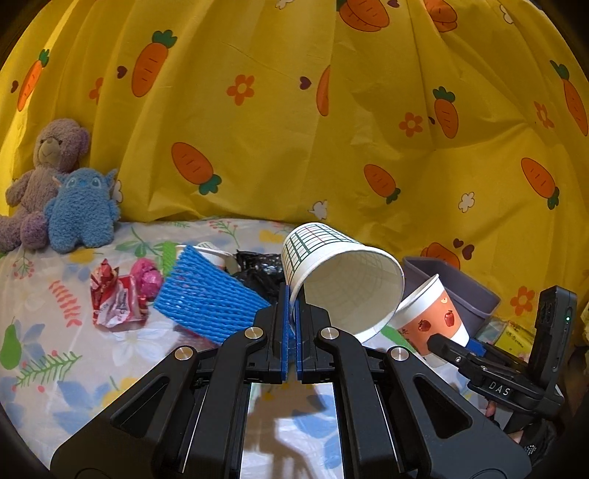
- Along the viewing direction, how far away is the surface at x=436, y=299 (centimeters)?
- 17.0cm
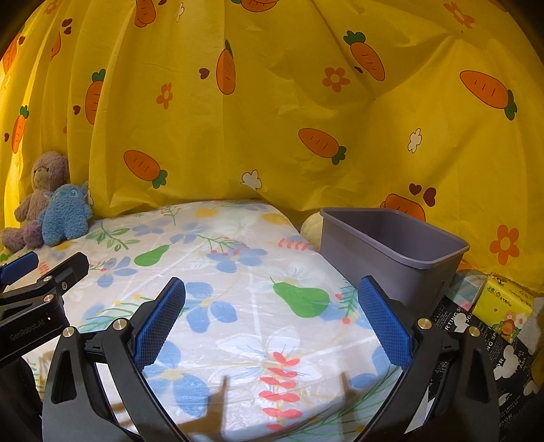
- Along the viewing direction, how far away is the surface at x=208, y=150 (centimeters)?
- 50.6cm
